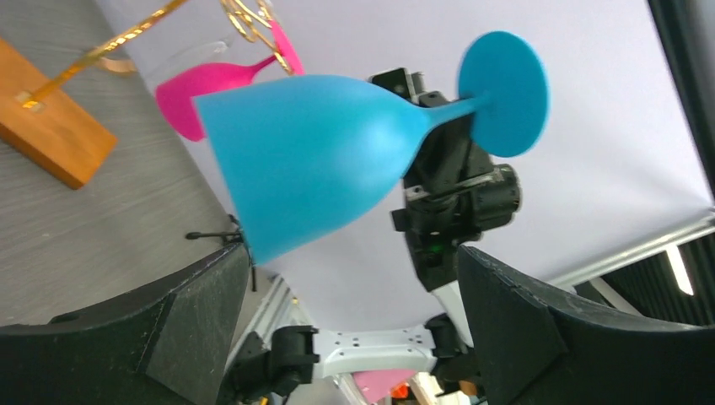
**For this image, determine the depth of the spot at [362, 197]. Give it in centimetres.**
16 cm

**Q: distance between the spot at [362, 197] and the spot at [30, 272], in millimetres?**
436 mm

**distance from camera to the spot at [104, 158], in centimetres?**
53 cm

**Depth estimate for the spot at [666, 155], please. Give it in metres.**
0.74 m

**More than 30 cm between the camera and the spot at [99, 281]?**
yes

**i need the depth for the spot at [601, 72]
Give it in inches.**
28 in

